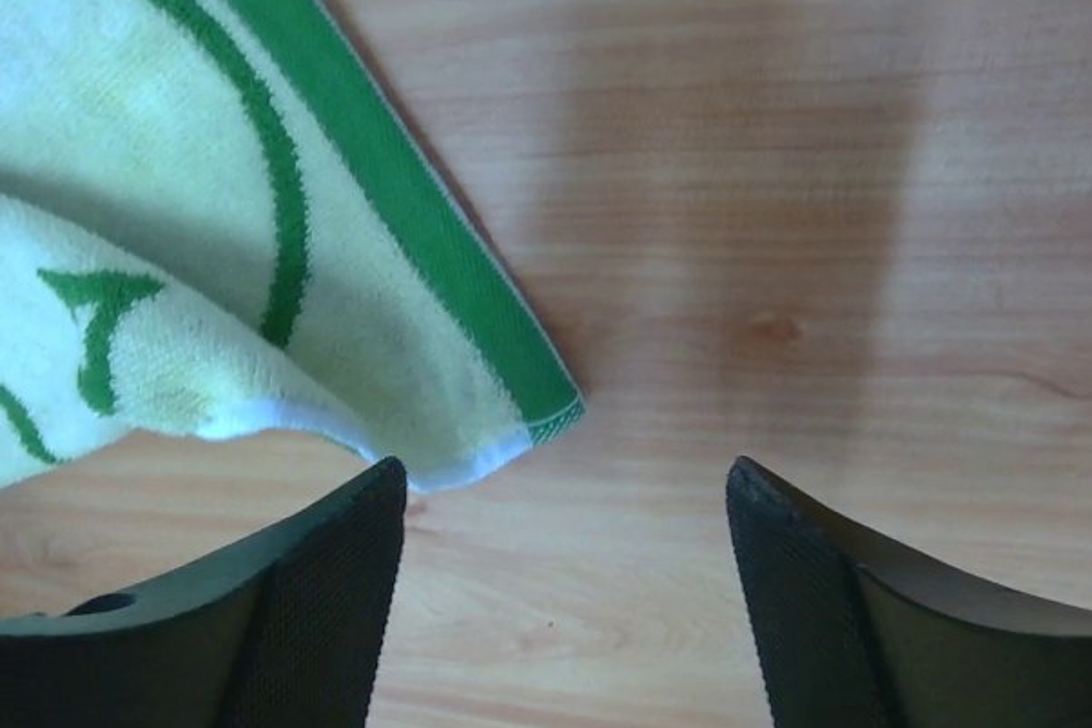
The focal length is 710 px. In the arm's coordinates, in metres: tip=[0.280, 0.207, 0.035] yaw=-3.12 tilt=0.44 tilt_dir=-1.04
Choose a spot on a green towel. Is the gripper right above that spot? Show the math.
Green towel: at (240, 255)
Where the gripper would land: (585, 434)
Offset right in the picture ≈ -0.080 m
Offset up in the picture ≈ 0.040 m
Picture right, in the arm's axes = (cos(yaw), sin(yaw)) = (cos(-3.12), sin(-3.12)) = (-1.000, -0.022)
Picture up, in the arm's axes = (-sin(yaw), cos(yaw)) = (0.022, -1.000)
Move = offset right × picture right + offset up × picture up = -0.080 × (-1.000, -0.022) + 0.040 × (0.022, -1.000) = (0.081, -0.038) m
New position = tip + move = (0.280, 0.207) + (0.081, -0.038) = (0.361, 0.169) m
Length of the move = √(0.081² + (-0.038)²) = 0.089 m
Lined up (within 0.02 m)? 0.089 ≥ 0.02, so no
